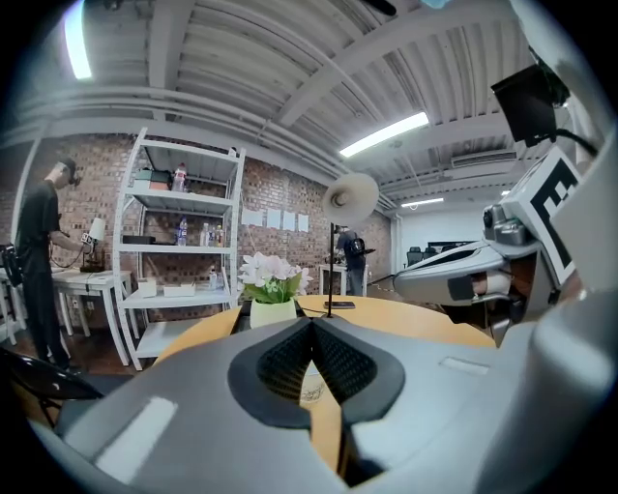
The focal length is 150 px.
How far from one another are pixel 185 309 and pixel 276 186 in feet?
6.686

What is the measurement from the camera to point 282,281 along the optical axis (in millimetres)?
368

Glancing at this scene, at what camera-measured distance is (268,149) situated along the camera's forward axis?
1994mm

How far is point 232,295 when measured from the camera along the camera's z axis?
3.723 feet

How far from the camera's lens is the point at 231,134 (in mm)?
1604

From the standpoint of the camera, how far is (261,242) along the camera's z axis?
1934 millimetres

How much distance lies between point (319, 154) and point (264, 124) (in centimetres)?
94.9

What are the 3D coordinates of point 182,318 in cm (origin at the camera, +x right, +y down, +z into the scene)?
(-142.7, 81.2, 123.4)

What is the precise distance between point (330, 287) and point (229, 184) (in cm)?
177.5

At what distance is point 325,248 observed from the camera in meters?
2.765

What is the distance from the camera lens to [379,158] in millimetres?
2218

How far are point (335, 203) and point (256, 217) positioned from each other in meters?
1.695

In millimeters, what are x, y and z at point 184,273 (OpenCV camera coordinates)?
(-1384, 292, 1314)

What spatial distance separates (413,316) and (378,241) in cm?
434.3

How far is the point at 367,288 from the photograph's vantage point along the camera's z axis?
3623 mm

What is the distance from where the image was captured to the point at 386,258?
4.922 m

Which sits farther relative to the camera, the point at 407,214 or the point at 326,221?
the point at 407,214

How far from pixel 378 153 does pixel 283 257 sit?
2.408 metres

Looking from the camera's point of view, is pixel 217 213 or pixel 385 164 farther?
pixel 385 164

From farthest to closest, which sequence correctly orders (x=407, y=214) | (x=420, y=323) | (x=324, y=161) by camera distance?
(x=407, y=214), (x=324, y=161), (x=420, y=323)

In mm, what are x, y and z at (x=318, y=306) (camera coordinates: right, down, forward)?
(47, 290, 672)

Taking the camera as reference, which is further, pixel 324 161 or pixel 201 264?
pixel 324 161

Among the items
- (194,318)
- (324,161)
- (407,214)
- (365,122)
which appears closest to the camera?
(194,318)
